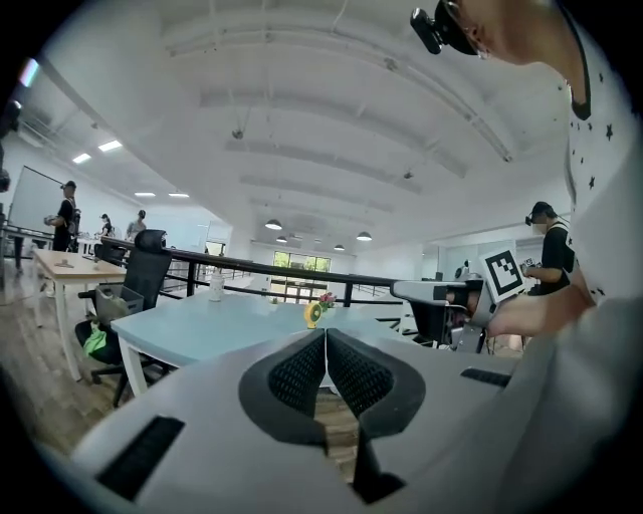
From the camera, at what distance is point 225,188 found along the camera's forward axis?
3.477 meters

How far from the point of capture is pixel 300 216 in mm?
5964

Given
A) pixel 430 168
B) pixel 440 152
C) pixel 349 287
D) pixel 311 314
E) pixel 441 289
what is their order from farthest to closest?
1. pixel 430 168
2. pixel 440 152
3. pixel 349 287
4. pixel 311 314
5. pixel 441 289

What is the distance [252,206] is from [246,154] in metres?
2.646

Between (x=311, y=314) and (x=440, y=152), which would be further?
(x=440, y=152)

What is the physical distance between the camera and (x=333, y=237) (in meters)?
6.504

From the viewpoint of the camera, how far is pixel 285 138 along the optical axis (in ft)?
9.012

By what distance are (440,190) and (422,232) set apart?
53.69 inches

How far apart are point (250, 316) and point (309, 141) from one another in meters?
3.513

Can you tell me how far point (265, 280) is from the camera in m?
7.122

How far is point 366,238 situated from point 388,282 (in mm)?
3579

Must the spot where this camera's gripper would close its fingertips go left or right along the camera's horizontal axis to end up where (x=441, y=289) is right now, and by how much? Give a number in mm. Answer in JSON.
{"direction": "right", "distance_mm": 152}

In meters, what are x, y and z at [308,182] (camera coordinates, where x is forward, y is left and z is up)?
(4.304, 0.387, 2.214)

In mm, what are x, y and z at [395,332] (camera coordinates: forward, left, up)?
(708, -390, -412)

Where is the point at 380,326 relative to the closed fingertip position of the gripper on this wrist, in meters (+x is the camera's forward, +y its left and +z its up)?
(0.683, -0.328, -0.358)

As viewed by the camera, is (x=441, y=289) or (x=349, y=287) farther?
(x=349, y=287)

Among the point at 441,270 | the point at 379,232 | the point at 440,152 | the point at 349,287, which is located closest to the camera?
the point at 349,287

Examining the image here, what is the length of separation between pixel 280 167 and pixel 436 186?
14.038 feet

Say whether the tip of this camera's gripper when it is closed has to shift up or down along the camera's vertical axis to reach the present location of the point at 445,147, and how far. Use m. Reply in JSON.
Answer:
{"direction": "up", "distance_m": 2.198}

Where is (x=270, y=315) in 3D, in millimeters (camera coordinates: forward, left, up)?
(764, 275, -326)

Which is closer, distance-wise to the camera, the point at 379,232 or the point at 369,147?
the point at 369,147

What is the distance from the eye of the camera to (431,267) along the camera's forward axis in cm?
465.8

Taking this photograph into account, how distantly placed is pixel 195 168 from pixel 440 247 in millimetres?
7168

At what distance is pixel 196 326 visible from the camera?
0.455 m

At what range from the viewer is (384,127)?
2082 mm

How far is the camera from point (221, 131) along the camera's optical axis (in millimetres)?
2315

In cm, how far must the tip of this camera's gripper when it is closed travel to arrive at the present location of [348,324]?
75.9
